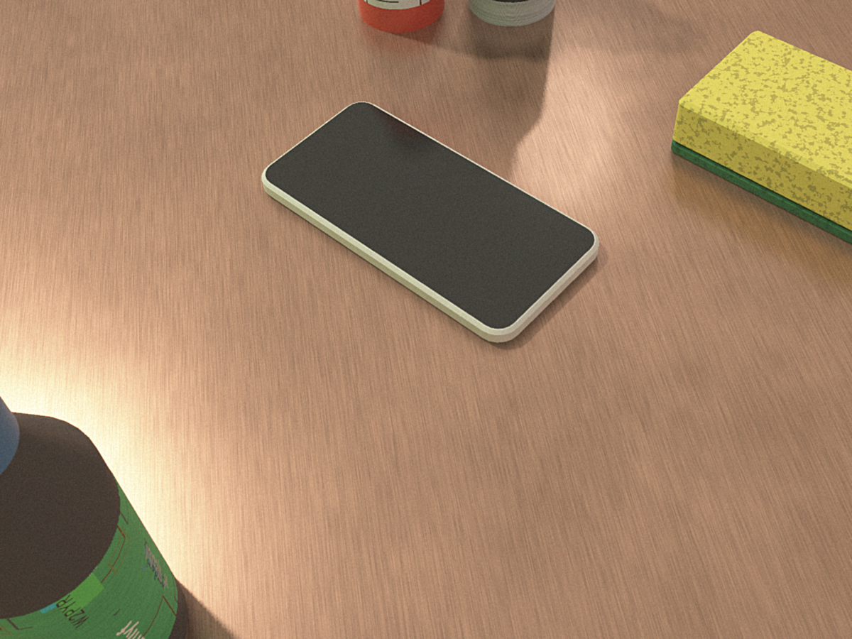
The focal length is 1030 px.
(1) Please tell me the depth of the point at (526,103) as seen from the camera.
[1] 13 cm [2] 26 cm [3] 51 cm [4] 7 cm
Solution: [3]
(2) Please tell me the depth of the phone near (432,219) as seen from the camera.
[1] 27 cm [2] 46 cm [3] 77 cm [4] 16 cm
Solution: [2]
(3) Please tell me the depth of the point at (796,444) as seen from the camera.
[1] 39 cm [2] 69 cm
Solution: [1]
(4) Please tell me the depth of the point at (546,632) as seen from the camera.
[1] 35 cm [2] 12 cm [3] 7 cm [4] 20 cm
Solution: [1]
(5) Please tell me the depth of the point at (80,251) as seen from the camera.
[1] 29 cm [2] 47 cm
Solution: [2]
